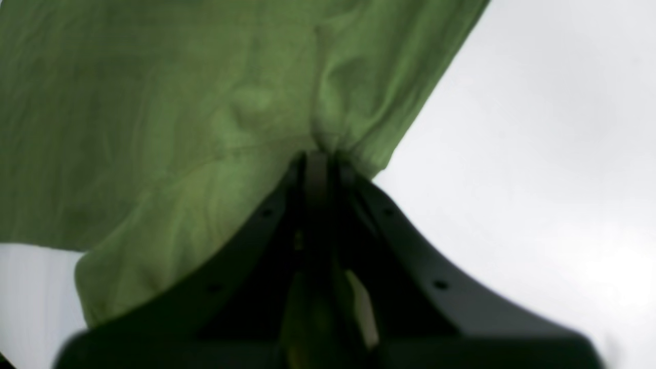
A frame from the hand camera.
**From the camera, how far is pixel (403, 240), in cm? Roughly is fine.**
7

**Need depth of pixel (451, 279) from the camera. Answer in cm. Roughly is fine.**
6

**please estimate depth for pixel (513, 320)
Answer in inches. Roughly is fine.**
2

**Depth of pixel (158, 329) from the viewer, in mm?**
48

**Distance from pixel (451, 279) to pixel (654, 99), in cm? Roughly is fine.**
14

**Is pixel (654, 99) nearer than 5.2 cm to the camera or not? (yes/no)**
no

